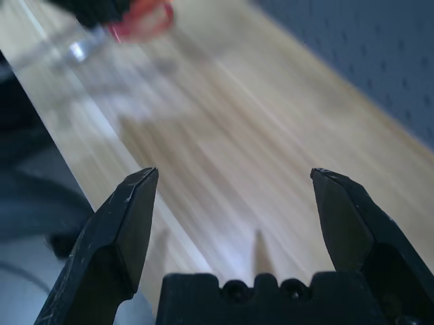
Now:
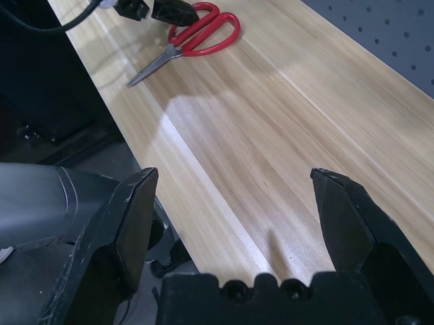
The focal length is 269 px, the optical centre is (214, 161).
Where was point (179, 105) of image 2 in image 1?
[109, 94]
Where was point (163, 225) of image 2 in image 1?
hidden
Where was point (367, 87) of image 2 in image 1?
[297, 73]
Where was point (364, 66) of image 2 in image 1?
[294, 54]
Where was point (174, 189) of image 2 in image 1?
[103, 182]
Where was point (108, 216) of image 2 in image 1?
on the gripper
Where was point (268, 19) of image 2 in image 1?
[203, 6]
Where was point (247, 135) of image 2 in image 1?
[181, 123]
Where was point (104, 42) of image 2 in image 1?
[22, 24]
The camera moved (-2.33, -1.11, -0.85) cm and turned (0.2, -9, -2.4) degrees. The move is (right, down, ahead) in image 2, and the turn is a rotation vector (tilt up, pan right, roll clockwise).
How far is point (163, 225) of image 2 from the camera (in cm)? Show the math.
Match in image 1: hidden, so can't triangulate
Estimated depth ≈ 53.2 cm
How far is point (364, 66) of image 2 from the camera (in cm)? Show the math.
Match in image 1: (294, 54)
Lens distortion: small
Corrected for the turn = (294, 54) rotated by (-0.2, 9, 2.4) degrees = (347, 53)
Shift in x = 347 - 364 = -17 px
Pixels from centre = 347 - 214 = 133 px
Depth = (focal length × move right - pixels from centre × move ahead) / shift = (269 × (-2.33) - 133 × (-0.85)) / (-17) = (-626.77 - (-113.05)) / (-17) = -513.72 / (-17) = 30.2 cm
